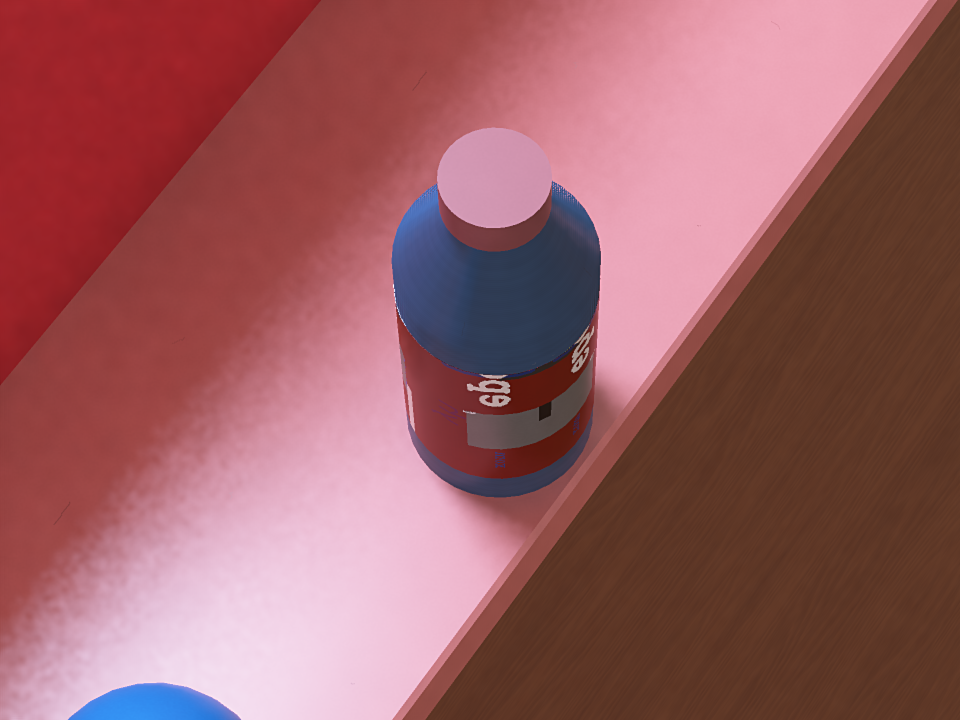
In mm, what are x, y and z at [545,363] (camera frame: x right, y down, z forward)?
(18, 1, 746)

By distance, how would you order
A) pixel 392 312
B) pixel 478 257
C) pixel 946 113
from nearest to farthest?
pixel 478 257 < pixel 392 312 < pixel 946 113

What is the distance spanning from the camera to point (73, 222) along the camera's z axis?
0.827 metres

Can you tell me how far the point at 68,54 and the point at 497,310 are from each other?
0.484ft

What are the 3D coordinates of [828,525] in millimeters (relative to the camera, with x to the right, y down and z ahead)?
(217, 103, 1684)

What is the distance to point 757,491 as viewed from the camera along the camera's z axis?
5.559 feet

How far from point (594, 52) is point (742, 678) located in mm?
815

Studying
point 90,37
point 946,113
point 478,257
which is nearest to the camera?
point 478,257

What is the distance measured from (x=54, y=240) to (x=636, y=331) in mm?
183

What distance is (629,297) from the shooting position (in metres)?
0.853

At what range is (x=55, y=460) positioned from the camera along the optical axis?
832mm

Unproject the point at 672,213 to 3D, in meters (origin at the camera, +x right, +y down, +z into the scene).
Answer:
(0.062, -0.047, 0.866)

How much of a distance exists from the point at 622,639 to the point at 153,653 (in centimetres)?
87.3

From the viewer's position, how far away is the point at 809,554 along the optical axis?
1676mm

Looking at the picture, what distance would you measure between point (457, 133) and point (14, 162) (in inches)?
6.58

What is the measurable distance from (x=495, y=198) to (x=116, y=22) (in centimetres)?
14.6

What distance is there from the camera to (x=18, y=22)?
729 mm

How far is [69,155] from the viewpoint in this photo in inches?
31.47

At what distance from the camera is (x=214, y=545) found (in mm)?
819

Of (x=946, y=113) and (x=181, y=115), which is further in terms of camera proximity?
(x=946, y=113)

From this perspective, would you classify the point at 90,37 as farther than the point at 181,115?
No

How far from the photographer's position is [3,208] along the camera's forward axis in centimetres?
78.0
